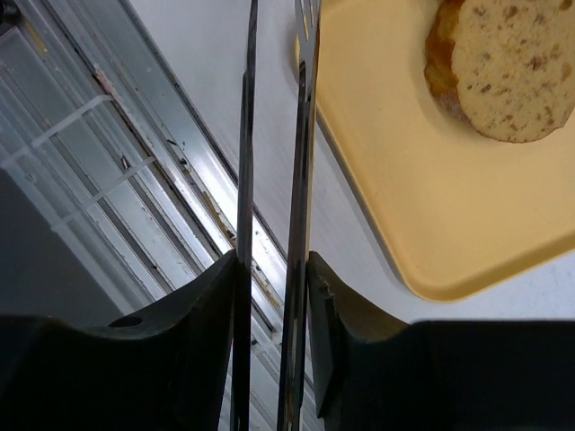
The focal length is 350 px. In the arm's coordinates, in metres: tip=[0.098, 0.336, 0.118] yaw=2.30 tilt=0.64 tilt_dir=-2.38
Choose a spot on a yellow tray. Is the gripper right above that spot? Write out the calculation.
Yellow tray: at (470, 210)
Going straight down, the gripper lands at: (282, 207)
Error right in the picture ≈ 0.131 m
Error up in the picture ≈ 0.001 m
Picture right, in the arm's axes = (cos(yaw), sin(yaw)) = (cos(2.30), sin(2.30)) = (-0.666, 0.746)
Picture up, in the arm's axes = (-sin(yaw), cos(yaw)) = (-0.746, -0.666)
Move = error right · picture right + error up · picture up = 0.131 · (-0.666, 0.746) + 0.001 · (-0.746, -0.666) = (-0.088, 0.097) m
Goal = tip + move = (0.098, 0.336) + (-0.088, 0.097) = (0.010, 0.433) m
Length of the move = √((-0.088)² + 0.097²) = 0.131 m
Lined up (within 0.02 m)? 0.131 ≥ 0.02, so no
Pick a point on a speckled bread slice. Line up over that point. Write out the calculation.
Speckled bread slice: at (499, 66)
Going straight down, the gripper lands at: (282, 207)
Error right in the picture ≈ 0.122 m
Error up in the picture ≈ 0.090 m
Picture right, in the arm's axes = (cos(yaw), sin(yaw)) = (cos(2.30), sin(2.30)) = (-0.666, 0.746)
Picture up, in the arm's axes = (-sin(yaw), cos(yaw)) = (-0.746, -0.666)
Move = error right · picture right + error up · picture up = 0.122 · (-0.666, 0.746) + 0.090 · (-0.746, -0.666) = (-0.148, 0.031) m
Goal = tip + move = (0.098, 0.336) + (-0.148, 0.031) = (-0.050, 0.367) m
Length of the move = √((-0.148)² + 0.031²) = 0.151 m
Lined up to begin with (within 0.02 m)? 0.151 ≥ 0.02, so no
